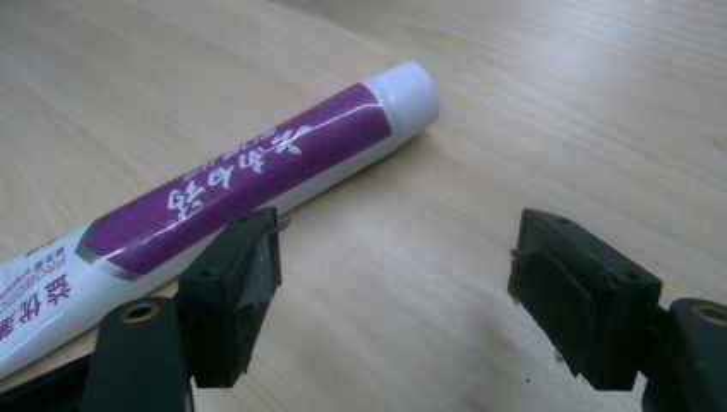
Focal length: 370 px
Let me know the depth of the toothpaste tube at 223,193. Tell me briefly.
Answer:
The toothpaste tube at 223,193 is at a depth of 130 millimeters.
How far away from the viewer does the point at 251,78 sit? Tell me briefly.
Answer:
Seen from the camera, the point at 251,78 lies at a depth of 195 millimeters.
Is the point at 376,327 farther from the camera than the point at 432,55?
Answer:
No.
